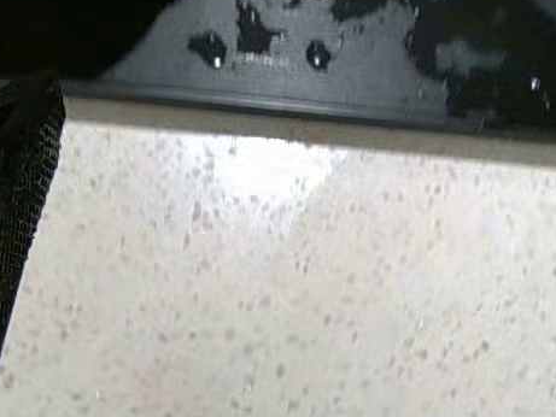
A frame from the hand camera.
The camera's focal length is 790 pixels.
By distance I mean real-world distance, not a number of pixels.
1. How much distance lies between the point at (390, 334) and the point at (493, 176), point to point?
Just about 8.2 cm.
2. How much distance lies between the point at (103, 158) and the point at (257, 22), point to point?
Just about 8.8 cm.
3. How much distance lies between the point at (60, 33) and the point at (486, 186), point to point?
Just about 19.0 cm.
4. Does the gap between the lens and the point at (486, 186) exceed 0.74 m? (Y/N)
N
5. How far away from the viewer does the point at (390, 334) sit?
It's roughly 31.2 cm from the lens.
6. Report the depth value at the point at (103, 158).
Roughly 31.6 cm from the viewpoint.
